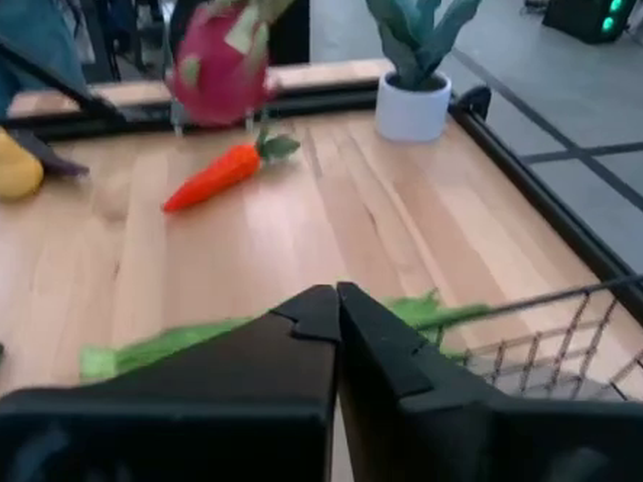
- Judge whether the point at (553, 182) lies more than 100 cm away from the camera.
(A) No
(B) Yes
- (B)
- Taking depth into account, what's the distance between the point at (620, 289) and the point at (553, 286)?
(A) 5.7 cm
(B) 3.5 cm
- (A)
- What's the camera's distance to the point at (620, 289)?
(A) 47.3 cm
(B) 72.3 cm
(C) 168.9 cm
(D) 110.5 cm
- (A)
- How much larger is the depth of the point at (508, 54) than that of the point at (553, 286)?
(A) 279.5 cm
(B) 492.9 cm
- (A)
- Ranking the point at (198, 238) and the point at (424, 64) by distance from the camera, which comes out farther?
(A) the point at (424, 64)
(B) the point at (198, 238)
- (A)
